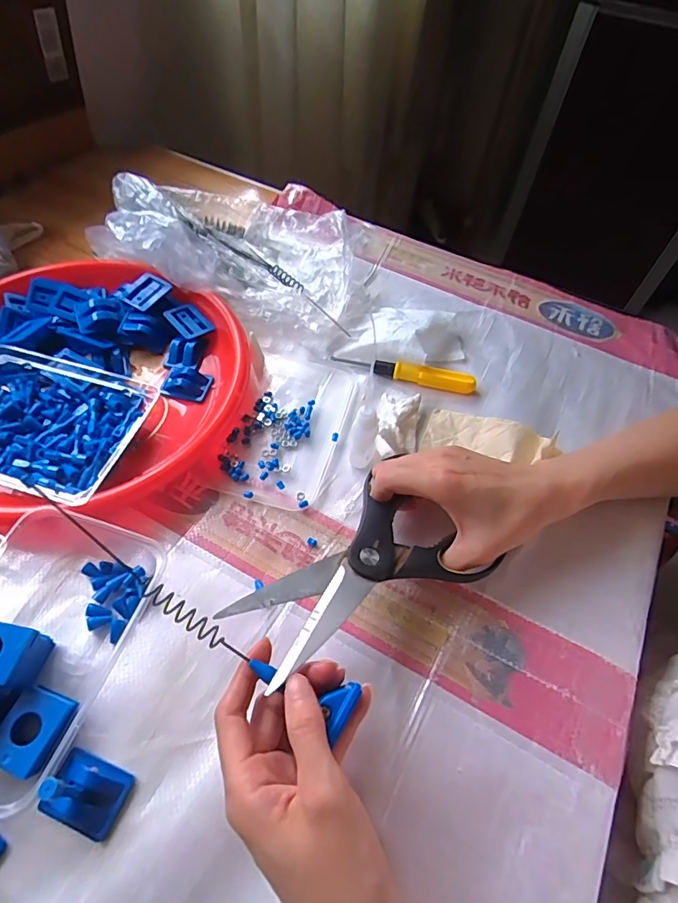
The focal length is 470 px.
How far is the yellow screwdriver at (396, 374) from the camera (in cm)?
47.2
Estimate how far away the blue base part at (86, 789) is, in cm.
26.8
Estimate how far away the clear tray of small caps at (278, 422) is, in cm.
44.3
